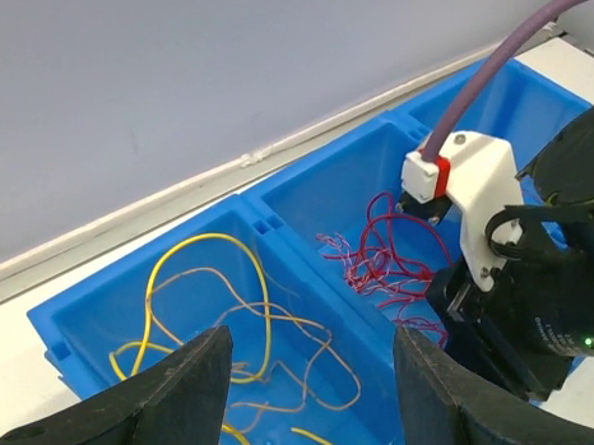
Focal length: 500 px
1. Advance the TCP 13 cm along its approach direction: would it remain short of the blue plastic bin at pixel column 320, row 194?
Yes
